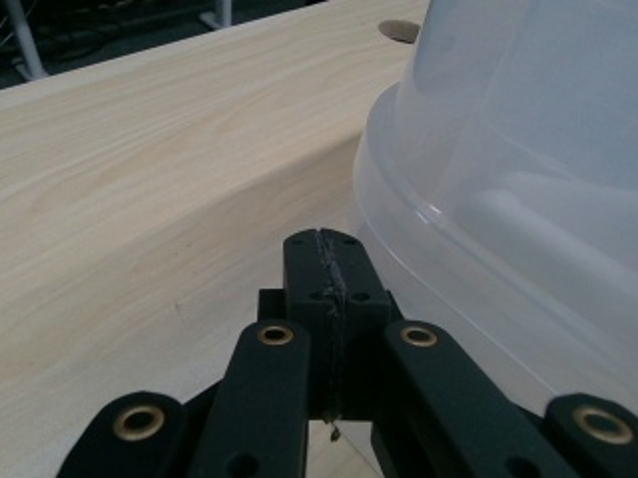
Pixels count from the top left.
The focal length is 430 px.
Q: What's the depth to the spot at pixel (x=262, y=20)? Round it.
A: Estimated at 37 cm.
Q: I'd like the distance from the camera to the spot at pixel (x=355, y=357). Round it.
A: Roughly 8 cm from the viewpoint.
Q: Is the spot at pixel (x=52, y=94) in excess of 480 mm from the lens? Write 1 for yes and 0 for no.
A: 0
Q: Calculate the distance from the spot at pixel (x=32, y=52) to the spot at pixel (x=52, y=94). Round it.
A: Best guess: 128 cm.
